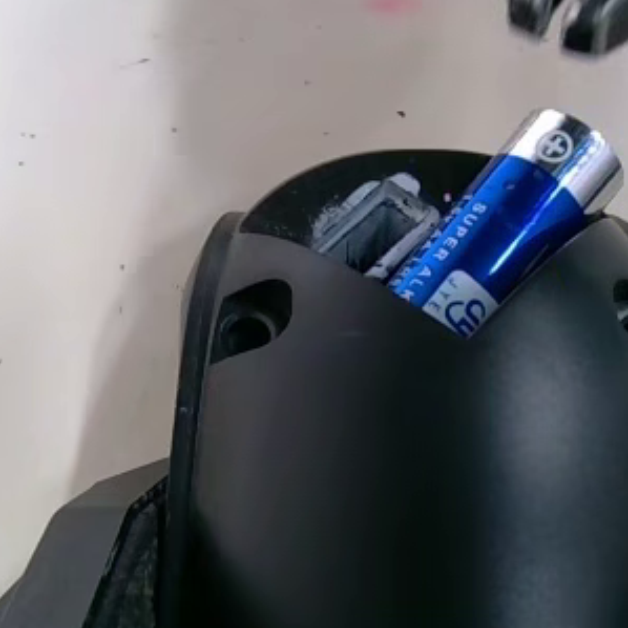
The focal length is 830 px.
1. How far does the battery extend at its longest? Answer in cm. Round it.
3cm
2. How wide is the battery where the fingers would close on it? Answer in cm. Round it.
1cm
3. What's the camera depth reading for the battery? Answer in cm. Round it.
9cm
